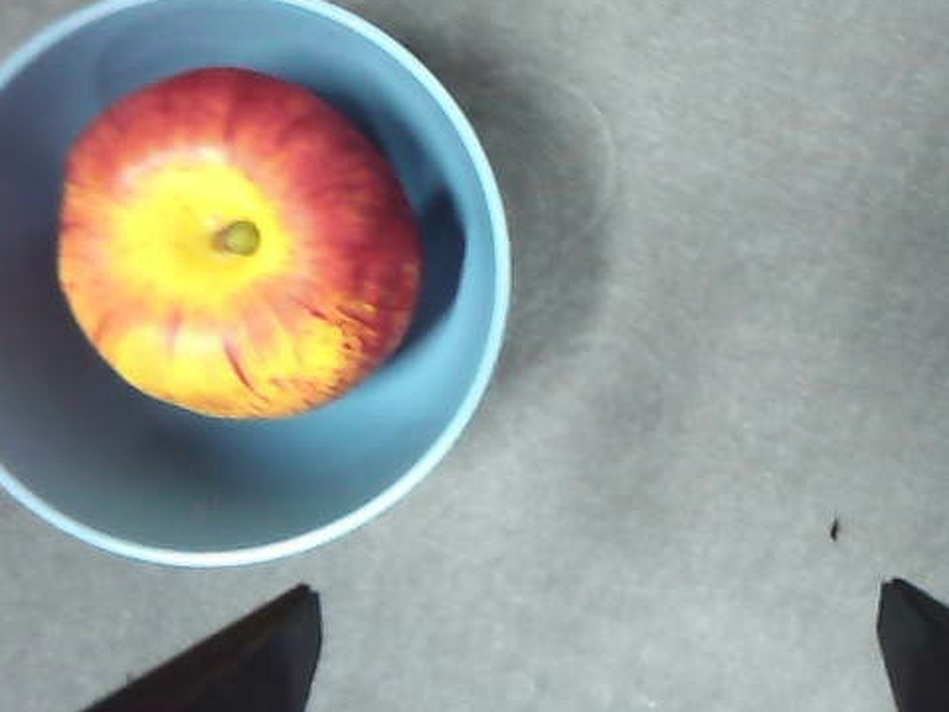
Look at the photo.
### To push the apple off the farther of the photo's left and right edges, which side of it do I poke, right or left?
left

### From the camera's view, which way, right or left, would the gripper need to slide to meet the apple?
left

### Is the part of the blue bowl at (147, 479) lost if only the right half of the frame is kept?
yes

